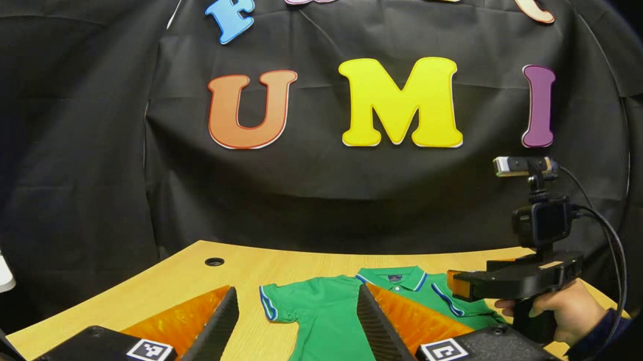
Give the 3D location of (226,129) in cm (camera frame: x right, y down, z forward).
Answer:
(-29.8, -18.6, 68.6)

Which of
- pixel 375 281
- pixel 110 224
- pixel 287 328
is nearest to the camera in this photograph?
pixel 287 328

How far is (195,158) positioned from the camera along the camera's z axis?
0.714 meters

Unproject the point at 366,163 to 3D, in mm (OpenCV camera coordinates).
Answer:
(124, -54, 646)

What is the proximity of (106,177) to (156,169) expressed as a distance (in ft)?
0.689

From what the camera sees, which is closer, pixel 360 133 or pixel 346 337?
pixel 346 337

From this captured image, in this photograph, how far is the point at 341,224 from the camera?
2.226ft

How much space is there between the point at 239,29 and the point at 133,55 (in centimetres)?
45.7

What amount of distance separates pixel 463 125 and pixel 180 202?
0.983 m

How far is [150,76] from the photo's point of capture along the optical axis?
69.4cm

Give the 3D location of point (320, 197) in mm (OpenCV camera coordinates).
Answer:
(-3, 54, 670)

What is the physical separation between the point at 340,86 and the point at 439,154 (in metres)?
0.357

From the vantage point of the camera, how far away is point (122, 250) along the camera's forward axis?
62.4 cm

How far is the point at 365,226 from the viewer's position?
26.36 inches

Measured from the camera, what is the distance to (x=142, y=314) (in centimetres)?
27.2

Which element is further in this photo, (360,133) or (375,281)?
(360,133)

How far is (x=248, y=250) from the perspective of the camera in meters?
0.654

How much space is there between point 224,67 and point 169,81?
246 mm

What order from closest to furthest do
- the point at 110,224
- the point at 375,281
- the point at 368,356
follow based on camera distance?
the point at 368,356, the point at 375,281, the point at 110,224

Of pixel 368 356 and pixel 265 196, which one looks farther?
pixel 265 196

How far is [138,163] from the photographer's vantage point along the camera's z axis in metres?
0.710

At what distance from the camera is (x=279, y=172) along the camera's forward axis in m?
0.677

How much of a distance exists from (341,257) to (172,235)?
2.139 feet
